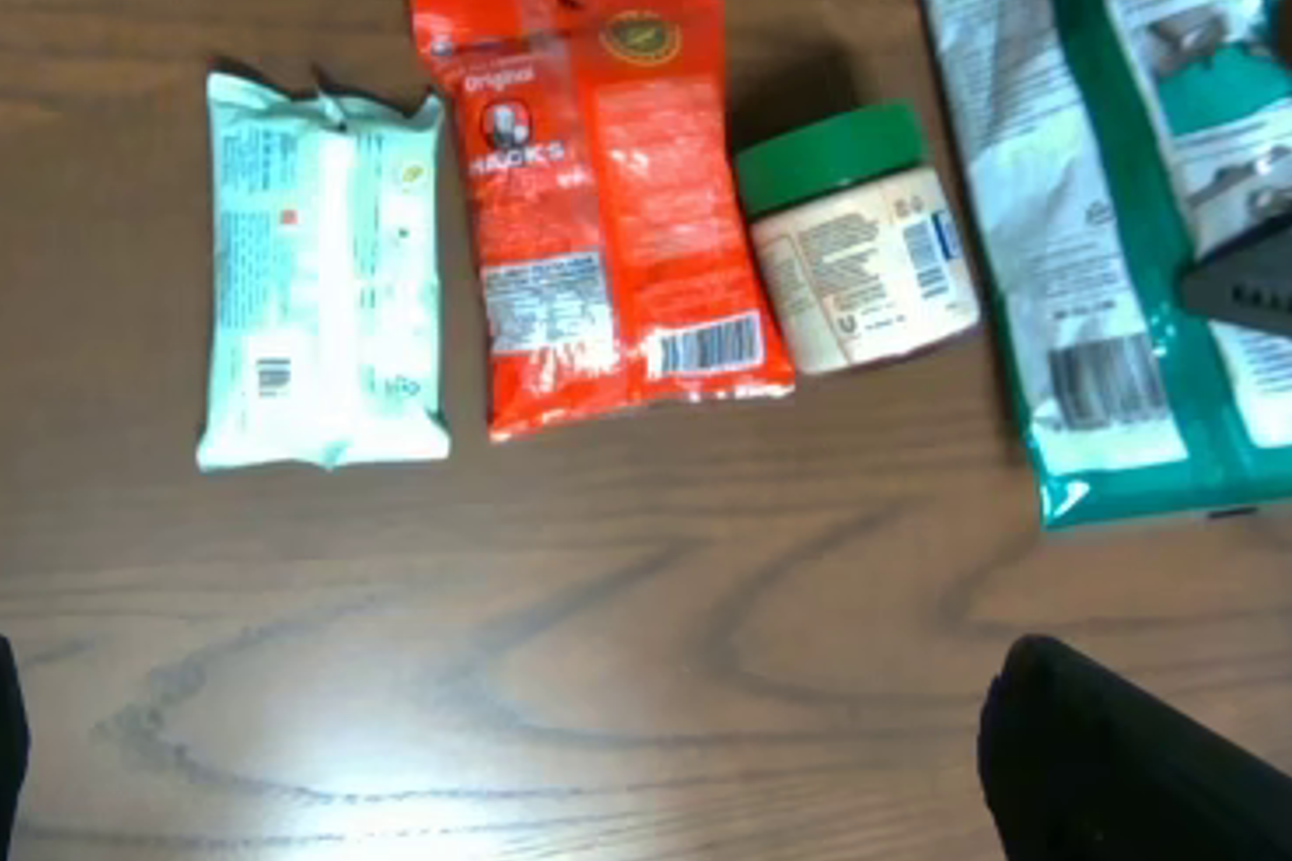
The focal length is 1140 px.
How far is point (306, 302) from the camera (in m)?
0.38
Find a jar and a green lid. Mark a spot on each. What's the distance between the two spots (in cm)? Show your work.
Jar: at (856, 239), depth: about 37.3 cm
Green lid: at (856, 148), depth: about 37.4 cm
Offset across the image: about 3.0 cm
Depth offset = 37.4 - 37.3 = 0.1 cm
Total distance = sqrt(offset across the image^2 + depth offset^2) = sqrt(3.0^2 + 0.1^2) = 3.0 cm
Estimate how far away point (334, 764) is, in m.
0.40
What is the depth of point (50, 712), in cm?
38.6
